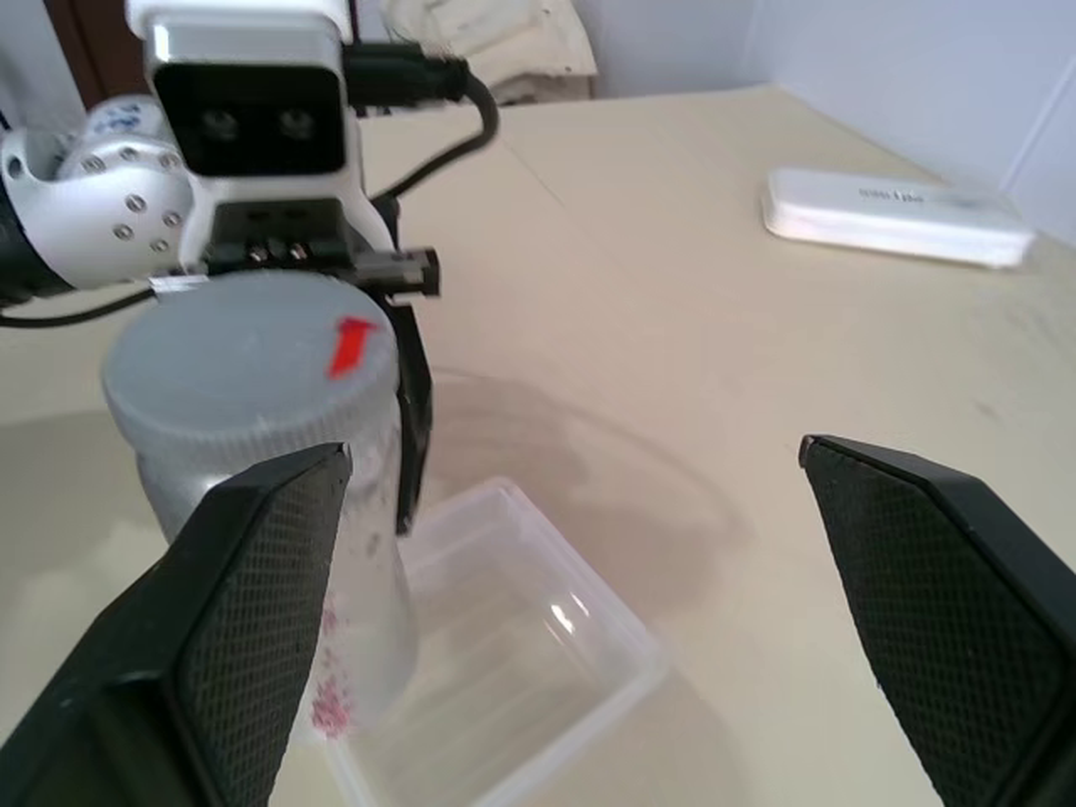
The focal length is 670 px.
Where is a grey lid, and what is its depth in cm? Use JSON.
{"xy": [219, 377], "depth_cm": 12.0}
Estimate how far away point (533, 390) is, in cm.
39.3
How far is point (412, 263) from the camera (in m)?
0.189
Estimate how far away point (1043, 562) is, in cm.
6.3
